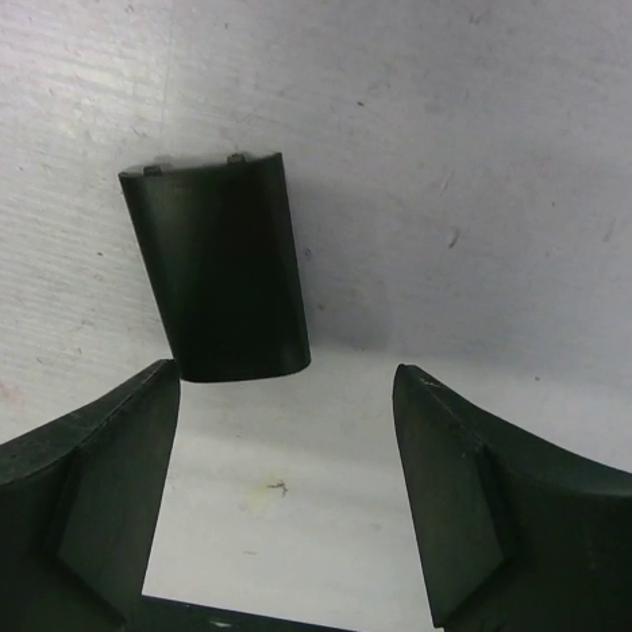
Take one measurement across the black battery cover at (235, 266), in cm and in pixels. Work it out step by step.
Real span ≈ 3.7 cm
Edge pixels: (150, 279), (295, 258)
Span in the image = √((295 − 150)² + (279 − 258)²) = 147 px
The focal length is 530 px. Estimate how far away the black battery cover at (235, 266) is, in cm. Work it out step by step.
Distance = focal length × real span / span in the image = 530 × 3.7 / 147 = 13.3 cm
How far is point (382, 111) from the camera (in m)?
0.118
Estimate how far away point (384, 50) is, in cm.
11.1
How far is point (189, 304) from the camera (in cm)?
13.5
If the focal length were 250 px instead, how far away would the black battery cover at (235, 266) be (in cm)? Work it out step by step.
Distance = focal length × real span / span in the image = 250 × 3.7 / 147 = 6.3 cm
